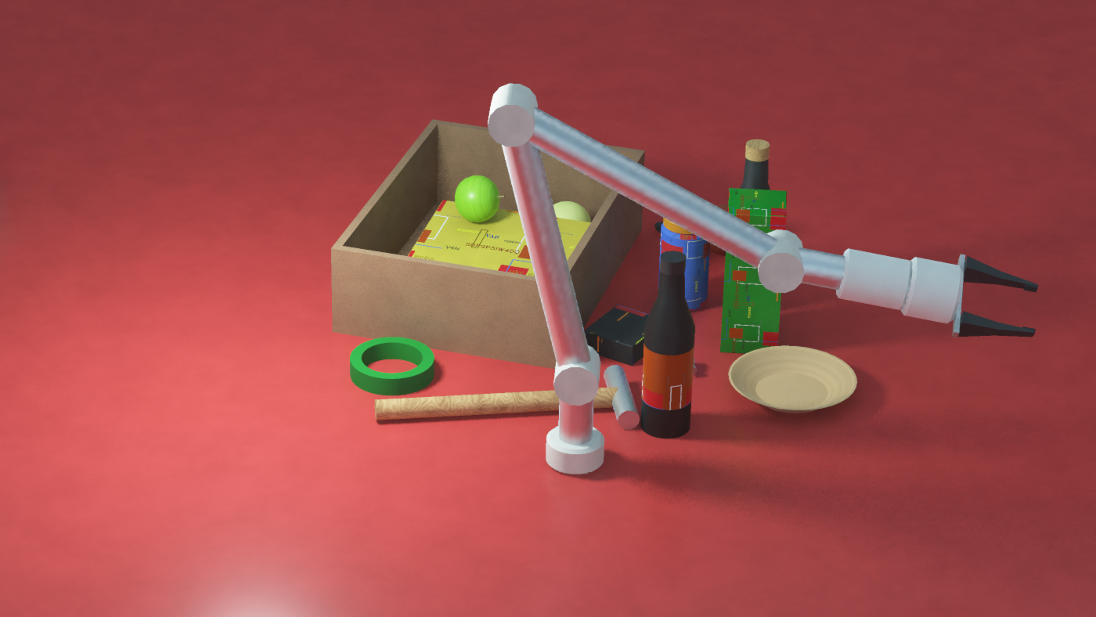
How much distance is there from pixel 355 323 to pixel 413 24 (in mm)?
993

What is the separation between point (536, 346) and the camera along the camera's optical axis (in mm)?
3668

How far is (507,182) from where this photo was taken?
4.024m

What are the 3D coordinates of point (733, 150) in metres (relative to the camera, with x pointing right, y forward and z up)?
(0.266, 4.235, 0.227)

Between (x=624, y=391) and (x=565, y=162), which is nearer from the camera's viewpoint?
(x=565, y=162)

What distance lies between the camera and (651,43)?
179.68 inches

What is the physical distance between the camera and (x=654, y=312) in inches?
136.78

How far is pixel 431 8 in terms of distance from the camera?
4667 millimetres

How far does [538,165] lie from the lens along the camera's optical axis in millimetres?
3289

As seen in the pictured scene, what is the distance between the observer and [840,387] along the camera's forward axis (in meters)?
3.627

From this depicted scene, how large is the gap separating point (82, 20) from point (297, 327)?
1047 millimetres

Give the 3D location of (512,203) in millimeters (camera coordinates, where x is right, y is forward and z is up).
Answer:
(-49, 4038, 143)

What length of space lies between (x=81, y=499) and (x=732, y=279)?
854 millimetres

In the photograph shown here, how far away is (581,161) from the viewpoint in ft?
10.743

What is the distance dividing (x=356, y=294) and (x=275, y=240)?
0.956 ft

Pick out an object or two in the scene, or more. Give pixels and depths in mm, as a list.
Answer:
- box (618, 335): 3696 mm

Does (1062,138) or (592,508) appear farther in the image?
(1062,138)

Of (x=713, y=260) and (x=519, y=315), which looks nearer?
(x=519, y=315)
